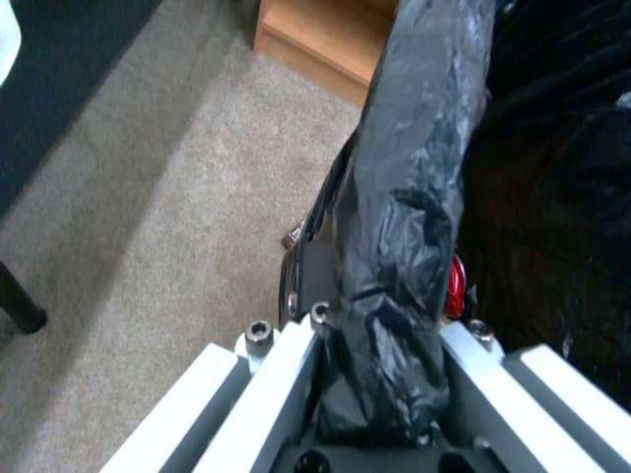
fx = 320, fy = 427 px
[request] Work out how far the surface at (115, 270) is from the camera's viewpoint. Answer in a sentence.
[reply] The distance between the lens and the surface at (115, 270) is 47.9 cm.
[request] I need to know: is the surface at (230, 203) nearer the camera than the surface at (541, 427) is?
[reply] No
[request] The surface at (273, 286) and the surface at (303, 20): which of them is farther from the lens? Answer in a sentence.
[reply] Comparing how far the surface at (273, 286) and the surface at (303, 20) are from the camera, the farther is the surface at (303, 20).
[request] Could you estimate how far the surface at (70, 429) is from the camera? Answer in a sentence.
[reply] The camera is separated from the surface at (70, 429) by 39.2 cm.
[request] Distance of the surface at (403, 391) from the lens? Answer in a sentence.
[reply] The distance between the lens and the surface at (403, 391) is 6.8 cm.
